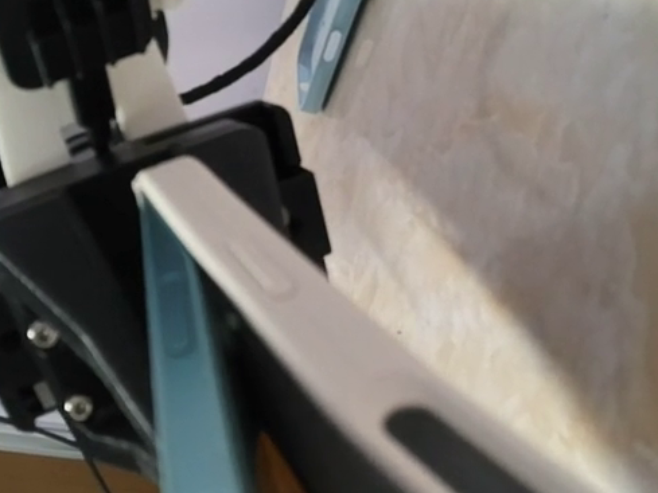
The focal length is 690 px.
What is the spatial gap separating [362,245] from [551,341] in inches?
5.99

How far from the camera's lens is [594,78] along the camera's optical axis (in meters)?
0.16

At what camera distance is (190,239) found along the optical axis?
97 mm

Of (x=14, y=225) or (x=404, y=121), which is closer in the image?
(x=14, y=225)

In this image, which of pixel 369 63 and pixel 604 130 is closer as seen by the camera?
pixel 604 130

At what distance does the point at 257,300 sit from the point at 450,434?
0.100 feet

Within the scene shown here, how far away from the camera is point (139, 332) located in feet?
0.38

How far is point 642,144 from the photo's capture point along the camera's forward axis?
144 mm

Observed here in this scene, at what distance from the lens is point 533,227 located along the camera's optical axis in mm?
182

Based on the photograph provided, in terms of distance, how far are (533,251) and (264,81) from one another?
529mm

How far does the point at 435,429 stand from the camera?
5.9 centimetres

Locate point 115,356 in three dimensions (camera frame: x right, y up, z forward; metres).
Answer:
(-0.037, -0.019, 0.113)

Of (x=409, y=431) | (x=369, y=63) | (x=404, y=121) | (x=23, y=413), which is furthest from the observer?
(x=369, y=63)

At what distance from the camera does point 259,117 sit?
18.6 centimetres

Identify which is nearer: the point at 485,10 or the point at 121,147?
the point at 121,147

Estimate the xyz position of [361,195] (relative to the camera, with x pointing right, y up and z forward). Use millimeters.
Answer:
(15, 24, 321)

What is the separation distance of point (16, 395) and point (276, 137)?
0.323ft

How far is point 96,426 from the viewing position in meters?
0.15

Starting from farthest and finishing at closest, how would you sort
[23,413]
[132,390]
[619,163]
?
1. [23,413]
2. [619,163]
3. [132,390]

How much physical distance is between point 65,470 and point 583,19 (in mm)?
1621

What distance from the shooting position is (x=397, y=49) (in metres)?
0.30

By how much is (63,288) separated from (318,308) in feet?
0.23

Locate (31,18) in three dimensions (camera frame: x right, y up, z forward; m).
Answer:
(-0.062, 0.048, 0.132)
